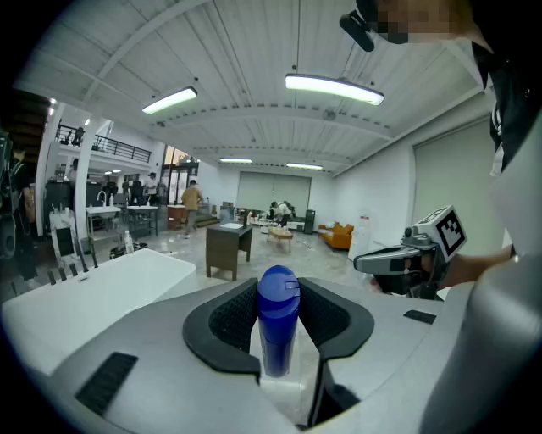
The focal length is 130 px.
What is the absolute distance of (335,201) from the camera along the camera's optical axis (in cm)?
519.2

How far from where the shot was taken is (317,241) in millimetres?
4542

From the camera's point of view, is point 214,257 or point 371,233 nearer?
point 214,257

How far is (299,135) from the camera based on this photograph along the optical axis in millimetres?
2855

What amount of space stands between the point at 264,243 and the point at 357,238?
97.27 inches

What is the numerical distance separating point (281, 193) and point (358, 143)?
3.310 m

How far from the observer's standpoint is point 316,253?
3314 mm

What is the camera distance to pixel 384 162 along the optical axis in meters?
2.282

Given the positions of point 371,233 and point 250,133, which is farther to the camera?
point 250,133

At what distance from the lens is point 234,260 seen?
5.369 feet

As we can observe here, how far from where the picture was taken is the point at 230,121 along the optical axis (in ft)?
7.970

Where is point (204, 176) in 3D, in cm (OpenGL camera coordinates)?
(-318.5, 185.2, -521.5)

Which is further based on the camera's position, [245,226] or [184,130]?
[184,130]

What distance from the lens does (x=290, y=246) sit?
134.19 inches

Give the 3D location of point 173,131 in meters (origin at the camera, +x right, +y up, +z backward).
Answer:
(-2.892, 2.441, -2.662)

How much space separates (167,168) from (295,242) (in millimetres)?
6382

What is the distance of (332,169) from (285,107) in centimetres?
370.4

